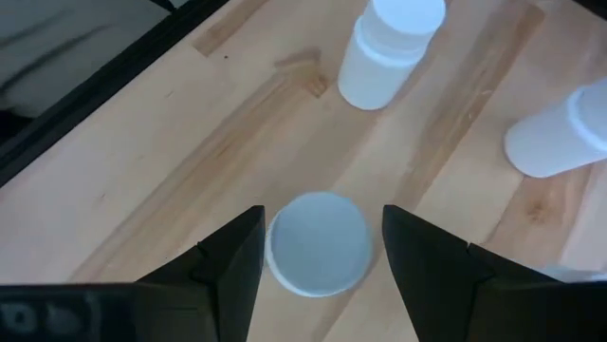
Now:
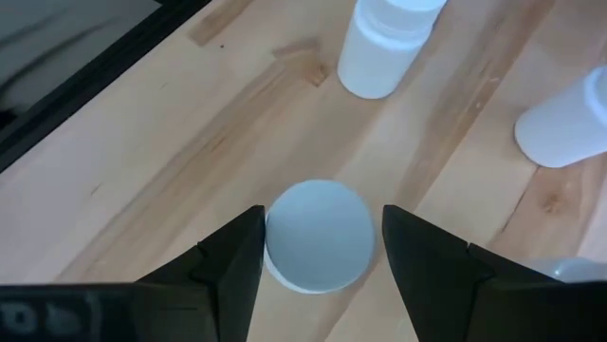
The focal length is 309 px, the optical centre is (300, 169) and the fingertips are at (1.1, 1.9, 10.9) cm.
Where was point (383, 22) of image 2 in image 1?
[381, 42]
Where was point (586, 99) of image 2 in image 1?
[568, 116]
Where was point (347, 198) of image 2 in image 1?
[344, 207]
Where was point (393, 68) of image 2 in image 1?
[389, 83]
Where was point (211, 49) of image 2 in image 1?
[216, 60]
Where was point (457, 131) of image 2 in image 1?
[450, 141]
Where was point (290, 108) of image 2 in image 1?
[292, 118]
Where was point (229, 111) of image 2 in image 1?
[233, 120]
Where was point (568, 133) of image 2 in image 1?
[553, 146]
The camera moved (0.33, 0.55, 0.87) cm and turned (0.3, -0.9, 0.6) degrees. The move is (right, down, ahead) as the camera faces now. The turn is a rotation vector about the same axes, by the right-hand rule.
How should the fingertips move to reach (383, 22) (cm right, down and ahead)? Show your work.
Match in image 1: (381, 42)
Lens distortion: small
With the camera's turn undone = (381, 42) rotated by (-0.3, 0.9, -0.6) degrees = (385, 42)
Disparity in y = 42 - 22 = 20 px
Pixels from centre = 42 - 169 = -127 px
Depth = (focal length * move down - pixels from centre * move ahead) / disparity = (309 * 0.55 - (-127) * 0.87) / 20 = (169.95 - (-110.49)) / 20 = 280.44 / 20 = 14.0 cm
Right of the camera = (x - centre x) * depth / focal length = (383 - 300) * 14.0 / 309 = 3.8 cm
Down from the camera = (y - centre y) * depth / focal length = (22 - 169) * 14.0 / 309 = -6.7 cm
From the fingertips = (right, down, depth) - fingertips = (3.8, -6.7, 14.0) - (1.1, 1.9, 10.9) = (2.7, -8.6, 3.1) cm
Would closing now pinch that exact spot? no
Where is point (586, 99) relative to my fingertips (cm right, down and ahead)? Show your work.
Match in image 1: (568, 116)
Lens distortion: small
With the camera's turn undone = (568, 116) rotated by (-0.3, 0.9, -0.6) degrees = (576, 114)
Disparity in y = 114 - 99 = 15 px
Pixels from centre = 114 - 169 = -55 px
Depth = (focal length * move down - pixels from centre * move ahead) / disparity = (309 * 0.55 - (-55) * 0.87) / 15 = (169.95 - (-47.85)) / 15 = 217.8 / 15 = 14.5 cm
Right of the camera: about 13.6 cm
Down from the camera: about -3.3 cm
From the fingertips = (right, down, depth) - fingertips = (13.6, -3.3, 14.5) - (1.1, 1.9, 10.9) = (12.5, -5.2, 3.6) cm
Would closing now pinch that exact spot? no
